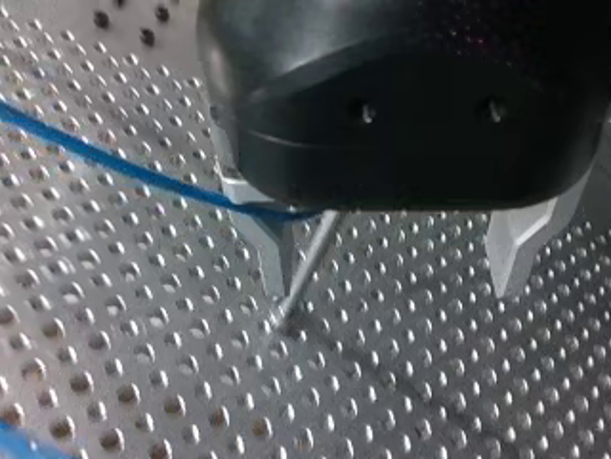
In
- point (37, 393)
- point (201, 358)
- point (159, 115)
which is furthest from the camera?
point (159, 115)

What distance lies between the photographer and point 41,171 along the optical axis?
315 millimetres

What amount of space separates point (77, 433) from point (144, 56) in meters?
0.244

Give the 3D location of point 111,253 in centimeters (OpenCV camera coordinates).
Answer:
(-9.6, 1.2, 29.6)

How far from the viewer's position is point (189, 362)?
0.275 m

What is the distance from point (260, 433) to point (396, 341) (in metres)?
0.091

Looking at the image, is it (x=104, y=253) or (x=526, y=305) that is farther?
(x=526, y=305)

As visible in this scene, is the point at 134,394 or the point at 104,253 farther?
the point at 104,253

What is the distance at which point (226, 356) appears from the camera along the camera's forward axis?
280 millimetres

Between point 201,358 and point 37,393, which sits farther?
point 201,358

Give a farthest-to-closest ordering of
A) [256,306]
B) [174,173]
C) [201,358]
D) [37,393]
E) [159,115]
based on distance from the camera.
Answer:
[159,115], [174,173], [256,306], [201,358], [37,393]

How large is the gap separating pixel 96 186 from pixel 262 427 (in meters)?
0.154

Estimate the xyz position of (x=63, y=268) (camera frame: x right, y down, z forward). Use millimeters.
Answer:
(-114, 19, 285)

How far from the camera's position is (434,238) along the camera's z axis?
0.368 m

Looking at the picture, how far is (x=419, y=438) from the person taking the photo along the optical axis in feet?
0.926

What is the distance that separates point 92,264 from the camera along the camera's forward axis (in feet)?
0.950

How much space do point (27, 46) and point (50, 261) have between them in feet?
0.505

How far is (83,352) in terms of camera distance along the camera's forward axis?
0.262 m

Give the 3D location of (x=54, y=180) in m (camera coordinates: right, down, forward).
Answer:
(-0.129, -0.025, 0.312)

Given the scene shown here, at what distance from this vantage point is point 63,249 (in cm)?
29.0

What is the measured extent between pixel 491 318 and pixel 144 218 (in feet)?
0.682

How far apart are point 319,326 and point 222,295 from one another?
2.11 inches

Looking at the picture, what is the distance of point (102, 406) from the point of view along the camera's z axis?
0.251 metres
